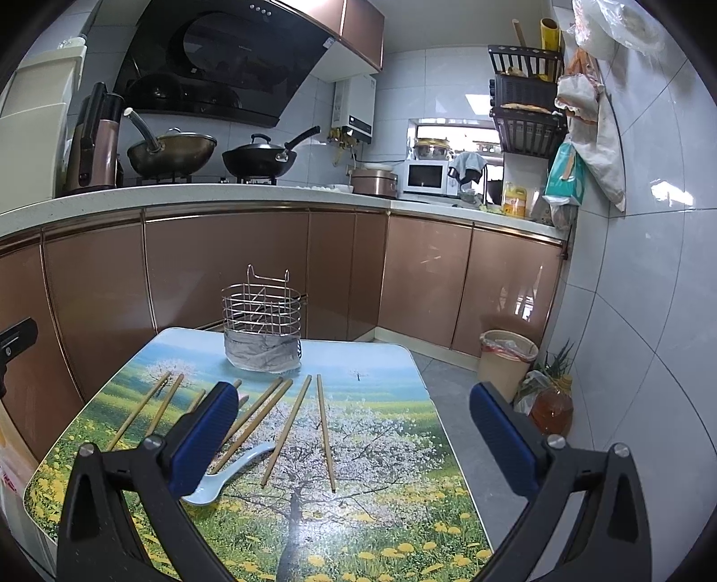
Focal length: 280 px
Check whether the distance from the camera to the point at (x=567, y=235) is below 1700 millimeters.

yes

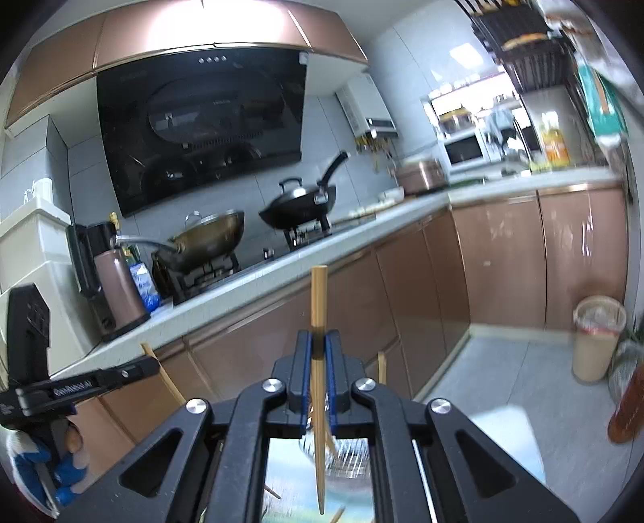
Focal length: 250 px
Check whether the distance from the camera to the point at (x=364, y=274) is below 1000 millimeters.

yes

